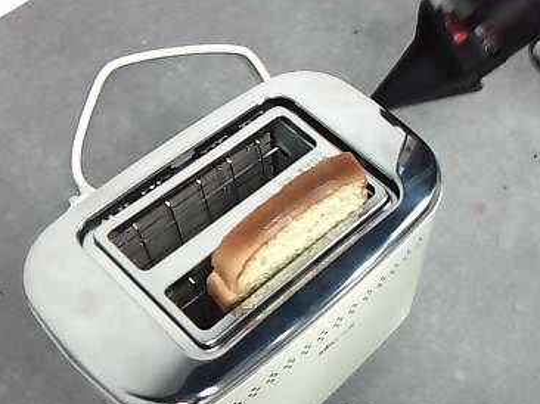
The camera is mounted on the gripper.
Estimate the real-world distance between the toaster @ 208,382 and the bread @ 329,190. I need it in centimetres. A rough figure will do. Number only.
12
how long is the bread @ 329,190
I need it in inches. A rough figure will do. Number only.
4
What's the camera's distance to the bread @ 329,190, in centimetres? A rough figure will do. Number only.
37
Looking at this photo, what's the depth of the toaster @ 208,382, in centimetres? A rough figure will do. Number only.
35
